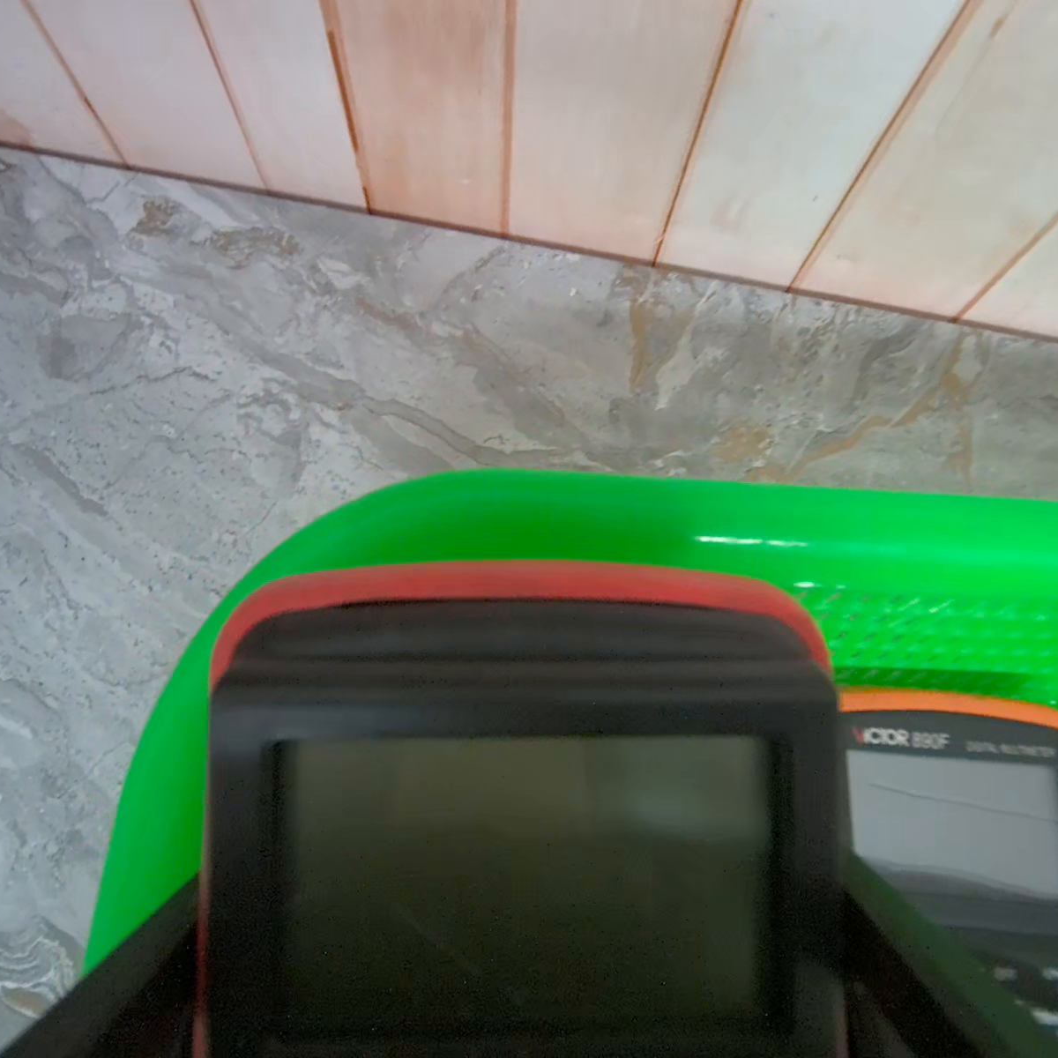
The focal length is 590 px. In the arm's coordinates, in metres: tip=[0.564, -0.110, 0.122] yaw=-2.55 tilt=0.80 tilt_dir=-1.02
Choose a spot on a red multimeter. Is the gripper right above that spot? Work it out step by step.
Red multimeter: pixel (516, 643)
Where the gripper would land: (510, 816)
Offset right in the picture ≈ -0.003 m
Offset up in the picture ≈ 0.028 m
Picture right, in the arm's axes = (cos(yaw), sin(yaw)) = (cos(-2.55), sin(-2.55)) = (-0.830, -0.558)
Picture up, in the arm's axes = (-sin(yaw), cos(yaw)) = (0.558, -0.830)
Move = offset right × picture right + offset up × picture up = -0.003 × (-0.830, -0.558) + 0.028 × (0.558, -0.830) = (0.018, -0.022) m
Target = tip + move = (0.564, -0.110) + (0.018, -0.022) = (0.582, -0.132) m
Distance to move = √(0.018² + (-0.022)²) = 0.028 m
Lined up (within 0.02 m)? 0.028 ≥ 0.02, so no
